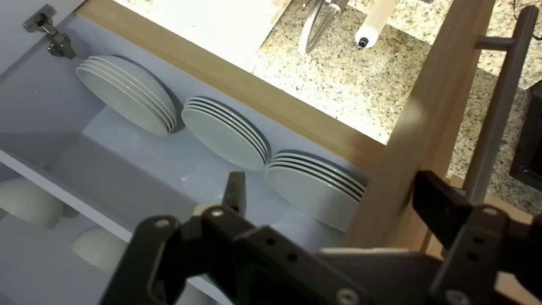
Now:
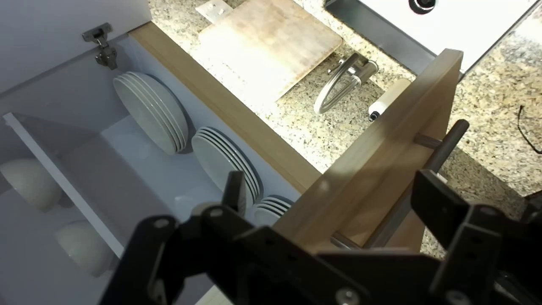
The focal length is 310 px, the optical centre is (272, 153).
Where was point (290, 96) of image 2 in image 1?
[270, 44]
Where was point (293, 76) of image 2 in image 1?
[268, 21]
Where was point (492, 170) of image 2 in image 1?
[490, 70]
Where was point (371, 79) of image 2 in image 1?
[349, 4]
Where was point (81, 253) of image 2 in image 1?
[104, 258]
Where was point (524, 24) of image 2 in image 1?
out of view
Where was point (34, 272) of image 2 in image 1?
[63, 288]
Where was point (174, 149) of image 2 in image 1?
[165, 129]
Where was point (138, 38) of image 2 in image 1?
[88, 15]
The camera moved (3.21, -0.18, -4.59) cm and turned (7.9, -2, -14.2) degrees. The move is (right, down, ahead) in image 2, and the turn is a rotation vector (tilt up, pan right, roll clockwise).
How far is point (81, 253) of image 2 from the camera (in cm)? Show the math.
Match in image 1: (104, 258)
Lens distortion: small
Corrected for the turn = (104, 258) rotated by (-7.9, 2, 14.2) degrees = (84, 259)
Parallax in y = 259 − 253 = 6 px, too small to triangulate
Estimated depth ≈ 62.3 cm
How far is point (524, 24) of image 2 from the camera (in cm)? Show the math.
Match in image 1: out of view, so can't triangulate
Estimated depth ≈ 72.9 cm
